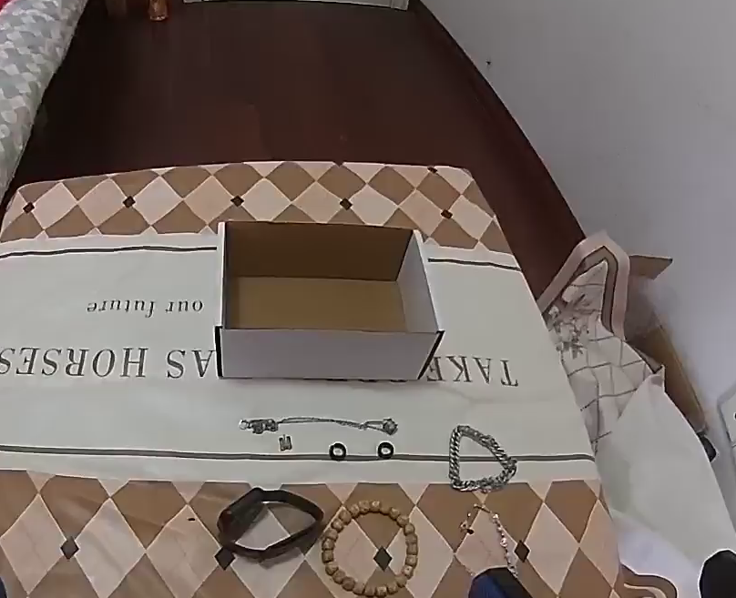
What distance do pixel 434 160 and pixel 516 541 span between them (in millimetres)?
1229

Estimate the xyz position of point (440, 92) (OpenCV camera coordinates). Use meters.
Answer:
(0.267, -0.693, 1.786)

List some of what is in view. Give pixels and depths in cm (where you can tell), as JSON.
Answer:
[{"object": "empty white cardboard box", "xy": [327, 299], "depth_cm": 53.6}, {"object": "wooden bead bracelet", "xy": [370, 548]}, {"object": "bag", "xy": [622, 354], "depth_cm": 95.6}, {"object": "black band", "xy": [264, 521]}, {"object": "chunky silver bracelet", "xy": [481, 460]}, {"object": "thin crystal bracelet", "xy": [495, 532]}]

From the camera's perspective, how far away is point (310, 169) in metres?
0.660

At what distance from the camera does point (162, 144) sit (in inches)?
53.42

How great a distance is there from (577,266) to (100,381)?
739mm

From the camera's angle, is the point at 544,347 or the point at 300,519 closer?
the point at 300,519

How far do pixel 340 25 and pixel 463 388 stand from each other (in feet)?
6.327

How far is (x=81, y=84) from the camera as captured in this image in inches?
59.90

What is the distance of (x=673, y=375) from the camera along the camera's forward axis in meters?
0.950

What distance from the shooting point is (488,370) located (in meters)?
0.523

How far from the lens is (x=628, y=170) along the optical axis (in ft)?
3.723

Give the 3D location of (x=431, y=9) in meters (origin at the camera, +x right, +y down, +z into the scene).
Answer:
(0.320, -1.197, 2.092)

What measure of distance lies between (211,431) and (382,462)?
0.463ft

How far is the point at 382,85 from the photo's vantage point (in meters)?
1.740

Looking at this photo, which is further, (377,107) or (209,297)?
(377,107)

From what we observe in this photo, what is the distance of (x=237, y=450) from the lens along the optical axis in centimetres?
42.1

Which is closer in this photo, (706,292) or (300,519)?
(300,519)
